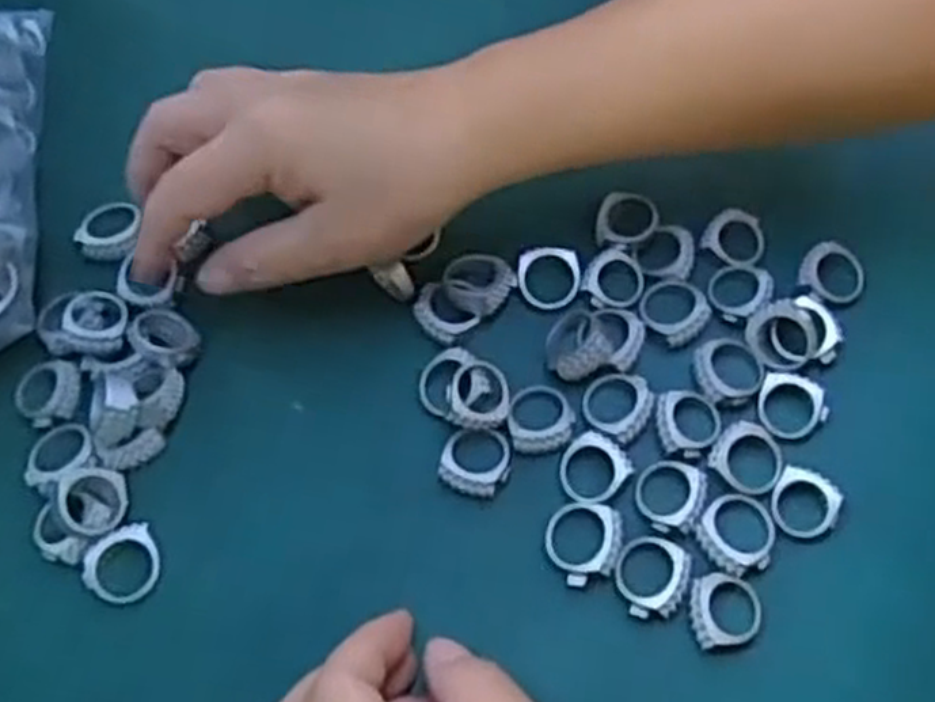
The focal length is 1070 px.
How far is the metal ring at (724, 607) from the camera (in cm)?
34.2
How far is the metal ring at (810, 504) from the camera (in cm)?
35.8
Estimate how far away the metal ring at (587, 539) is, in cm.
35.3
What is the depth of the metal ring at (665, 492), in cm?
35.8
